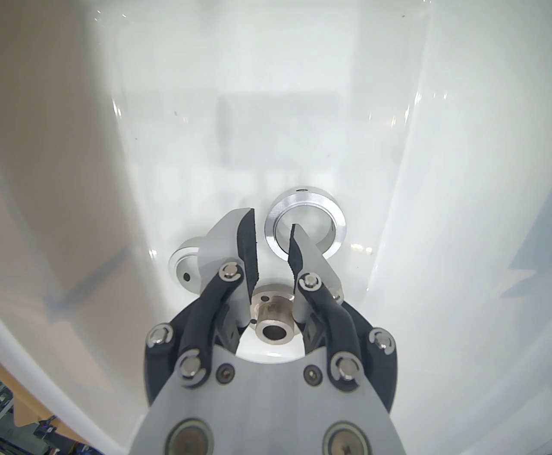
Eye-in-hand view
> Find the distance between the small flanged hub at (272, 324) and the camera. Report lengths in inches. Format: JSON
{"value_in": 5.9}
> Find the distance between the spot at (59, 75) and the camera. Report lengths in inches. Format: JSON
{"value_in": 3.5}
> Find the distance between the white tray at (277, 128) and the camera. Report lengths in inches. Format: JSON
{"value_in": 4.5}
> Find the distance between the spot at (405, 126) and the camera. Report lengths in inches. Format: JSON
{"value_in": 4.2}
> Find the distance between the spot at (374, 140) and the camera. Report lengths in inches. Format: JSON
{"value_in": 4.4}
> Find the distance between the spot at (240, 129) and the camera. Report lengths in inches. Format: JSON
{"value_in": 4.6}
